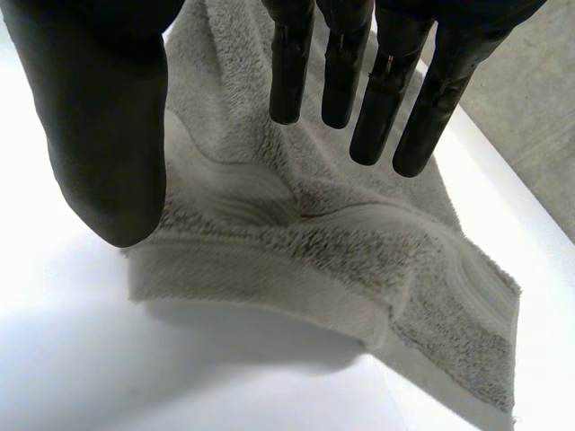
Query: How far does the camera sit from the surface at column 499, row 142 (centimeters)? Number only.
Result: 64.5
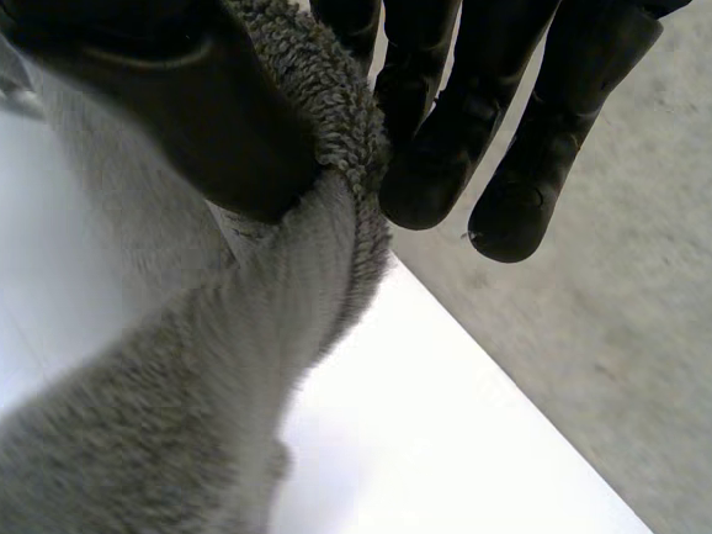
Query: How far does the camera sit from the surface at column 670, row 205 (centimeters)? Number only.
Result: 57.8
